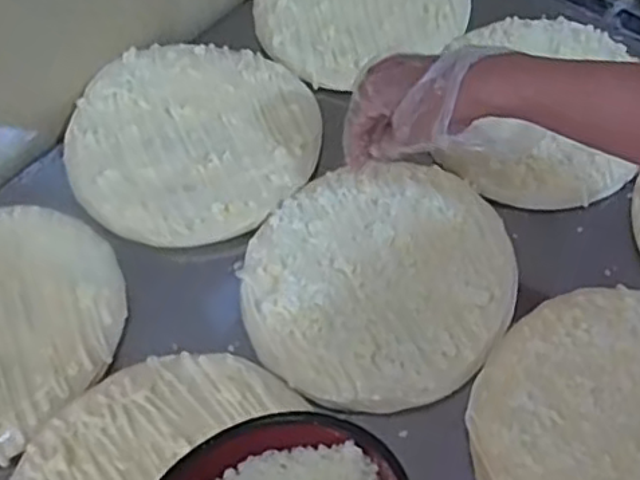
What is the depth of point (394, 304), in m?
0.55
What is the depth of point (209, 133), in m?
0.62
